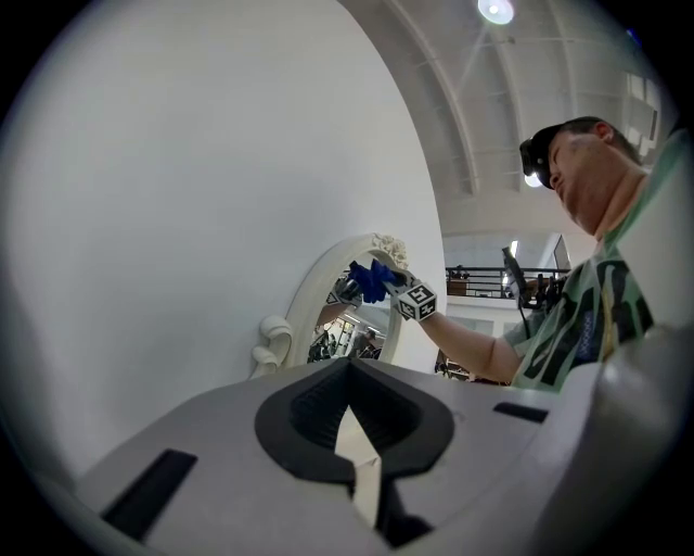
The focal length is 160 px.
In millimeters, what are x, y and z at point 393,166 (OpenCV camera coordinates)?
(220, -543, 694)

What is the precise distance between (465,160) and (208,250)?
18.198 ft

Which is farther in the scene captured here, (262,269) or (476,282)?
(476,282)

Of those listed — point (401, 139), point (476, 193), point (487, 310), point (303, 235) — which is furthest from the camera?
point (476, 193)

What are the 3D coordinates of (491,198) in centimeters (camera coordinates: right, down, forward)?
(414.5, -230.2, 353.4)

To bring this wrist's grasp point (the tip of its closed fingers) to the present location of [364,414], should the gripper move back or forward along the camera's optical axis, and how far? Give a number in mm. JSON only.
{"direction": "back", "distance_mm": 22}

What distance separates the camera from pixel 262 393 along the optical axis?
0.06 m

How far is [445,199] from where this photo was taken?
421.4 centimetres

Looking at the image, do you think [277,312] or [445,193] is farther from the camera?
[445,193]

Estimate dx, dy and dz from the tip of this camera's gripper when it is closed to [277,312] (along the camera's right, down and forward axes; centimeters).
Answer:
(-15.0, 1.5, 19.9)

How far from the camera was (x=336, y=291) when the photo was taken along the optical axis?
0.44m

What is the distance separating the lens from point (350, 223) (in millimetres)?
466

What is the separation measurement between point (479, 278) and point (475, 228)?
162.9 centimetres

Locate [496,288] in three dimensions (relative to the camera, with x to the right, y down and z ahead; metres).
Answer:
(3.845, 0.270, 3.391)

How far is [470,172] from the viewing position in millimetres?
3436

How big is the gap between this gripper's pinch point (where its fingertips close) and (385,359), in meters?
0.62

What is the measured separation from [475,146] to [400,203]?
4.88 metres

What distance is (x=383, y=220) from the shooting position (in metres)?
0.61

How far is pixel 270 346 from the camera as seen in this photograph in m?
0.28

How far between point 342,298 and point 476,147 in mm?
5458

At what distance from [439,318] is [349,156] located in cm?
56.1

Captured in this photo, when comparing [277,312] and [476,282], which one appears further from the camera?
[476,282]

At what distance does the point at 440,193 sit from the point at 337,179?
5.20 metres

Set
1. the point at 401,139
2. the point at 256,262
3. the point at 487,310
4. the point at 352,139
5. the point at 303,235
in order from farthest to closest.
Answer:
1. the point at 487,310
2. the point at 401,139
3. the point at 352,139
4. the point at 303,235
5. the point at 256,262

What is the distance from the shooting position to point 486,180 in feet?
11.05

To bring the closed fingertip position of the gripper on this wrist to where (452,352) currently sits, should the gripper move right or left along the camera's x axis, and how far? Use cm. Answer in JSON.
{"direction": "right", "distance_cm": 28.9}

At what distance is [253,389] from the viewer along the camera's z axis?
0.207ft
